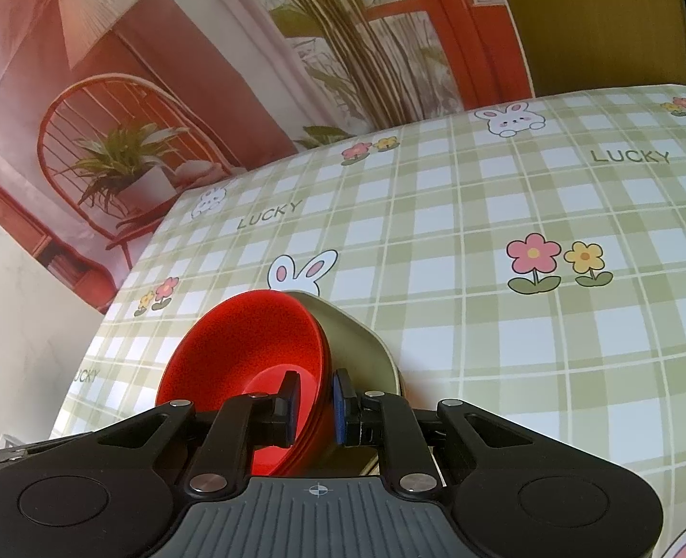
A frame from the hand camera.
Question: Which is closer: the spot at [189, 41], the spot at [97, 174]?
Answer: The spot at [189, 41].

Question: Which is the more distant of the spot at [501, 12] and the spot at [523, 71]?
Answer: The spot at [523, 71].

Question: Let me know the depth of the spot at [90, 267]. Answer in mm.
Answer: 822 mm.

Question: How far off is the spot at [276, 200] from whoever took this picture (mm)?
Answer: 453 mm.

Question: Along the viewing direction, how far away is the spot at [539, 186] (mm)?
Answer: 277 mm.

